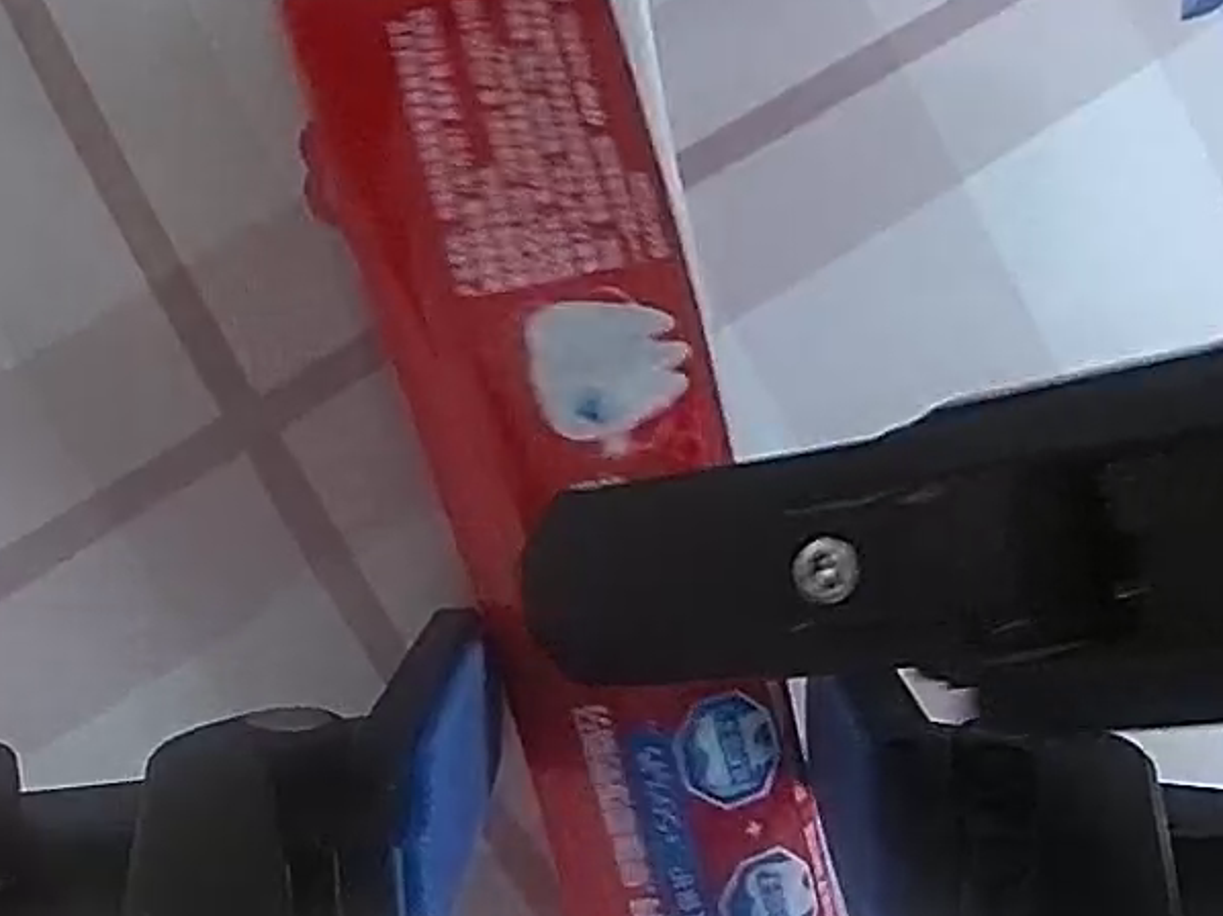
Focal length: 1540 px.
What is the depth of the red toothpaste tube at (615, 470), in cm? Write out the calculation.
Physical size: about 2.8 cm
Edges: (444, 507), (728, 446)
Size in the image = sqrt((728 - 444)^2 + (507 - 446)^2) = 290 px
Depth = focal length * physical size / size in the image = 1540 * 2.8 / 290 = 14.9 cm
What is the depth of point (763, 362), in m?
0.179
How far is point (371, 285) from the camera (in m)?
0.146
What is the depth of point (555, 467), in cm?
14.5
